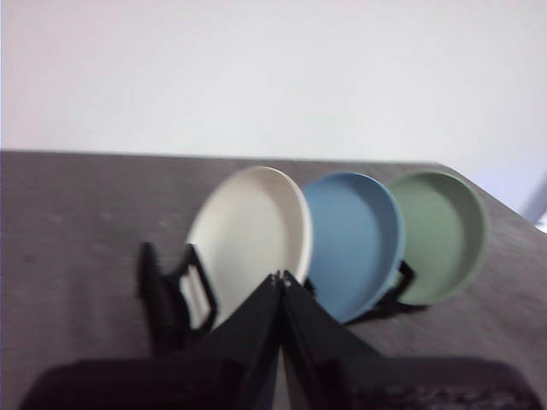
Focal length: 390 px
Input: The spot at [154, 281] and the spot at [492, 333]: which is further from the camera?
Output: the spot at [492, 333]
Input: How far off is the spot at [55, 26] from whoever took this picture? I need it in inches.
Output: 23.3 inches
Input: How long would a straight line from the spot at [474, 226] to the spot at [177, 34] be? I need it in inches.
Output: 22.1 inches
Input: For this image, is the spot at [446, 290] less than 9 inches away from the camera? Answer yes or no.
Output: no
